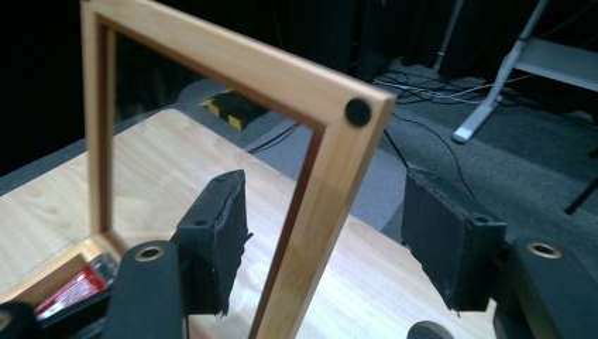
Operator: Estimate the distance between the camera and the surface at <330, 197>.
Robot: 0.4 ft
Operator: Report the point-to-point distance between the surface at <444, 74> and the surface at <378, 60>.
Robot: 1.5 ft
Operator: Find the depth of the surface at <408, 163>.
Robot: 4.5 ft
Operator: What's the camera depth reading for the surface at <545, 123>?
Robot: 5.1 ft
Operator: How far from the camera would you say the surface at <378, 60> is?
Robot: 5.7 ft
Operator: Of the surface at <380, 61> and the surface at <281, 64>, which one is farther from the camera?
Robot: the surface at <380, 61>
